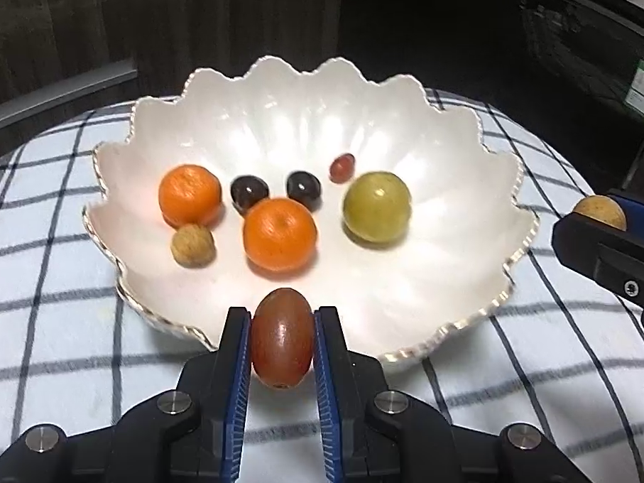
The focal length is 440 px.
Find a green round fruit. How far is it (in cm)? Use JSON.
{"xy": [378, 202], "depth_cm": 27.7}
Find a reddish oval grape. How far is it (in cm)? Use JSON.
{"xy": [284, 320], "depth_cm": 11.4}
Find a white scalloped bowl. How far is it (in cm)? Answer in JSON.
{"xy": [272, 121], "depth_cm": 37.0}
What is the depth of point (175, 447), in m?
0.067
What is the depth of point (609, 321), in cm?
24.5
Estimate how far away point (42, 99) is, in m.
0.588
